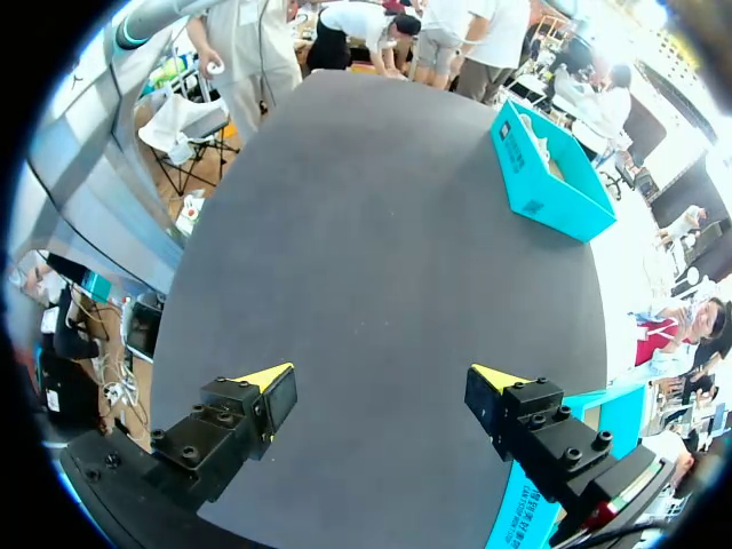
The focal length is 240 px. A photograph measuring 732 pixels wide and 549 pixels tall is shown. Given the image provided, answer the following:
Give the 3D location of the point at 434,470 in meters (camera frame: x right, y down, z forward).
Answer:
(0.078, 0.289, 0.278)

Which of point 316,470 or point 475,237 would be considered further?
point 475,237

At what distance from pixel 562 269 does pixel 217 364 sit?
0.709 m

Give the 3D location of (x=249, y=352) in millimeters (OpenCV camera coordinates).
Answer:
(-193, 104, 301)

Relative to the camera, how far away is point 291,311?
334 mm

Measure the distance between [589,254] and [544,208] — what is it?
250 mm

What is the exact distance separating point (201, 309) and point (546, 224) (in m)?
0.747

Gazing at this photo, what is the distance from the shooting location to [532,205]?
1.458ft

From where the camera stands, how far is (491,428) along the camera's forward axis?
0.257 ft

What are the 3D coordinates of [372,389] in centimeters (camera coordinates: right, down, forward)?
(-1.5, 15.1, 31.4)

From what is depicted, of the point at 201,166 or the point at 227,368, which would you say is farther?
the point at 201,166

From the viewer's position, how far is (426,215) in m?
0.433

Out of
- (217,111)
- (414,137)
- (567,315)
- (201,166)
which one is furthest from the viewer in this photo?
(201,166)

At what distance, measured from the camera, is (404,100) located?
1.965 feet

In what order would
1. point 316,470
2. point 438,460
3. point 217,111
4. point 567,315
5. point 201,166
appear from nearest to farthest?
point 316,470
point 438,460
point 567,315
point 217,111
point 201,166

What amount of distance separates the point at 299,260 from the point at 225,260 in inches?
5.25

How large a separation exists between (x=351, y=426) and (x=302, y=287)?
21.5 centimetres

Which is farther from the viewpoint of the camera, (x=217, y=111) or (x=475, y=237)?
(x=217, y=111)

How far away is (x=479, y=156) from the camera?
54.1 cm

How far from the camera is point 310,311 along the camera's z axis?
0.339 m

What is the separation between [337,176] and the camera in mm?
436

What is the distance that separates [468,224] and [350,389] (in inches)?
14.24

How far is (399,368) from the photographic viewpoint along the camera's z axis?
330 mm
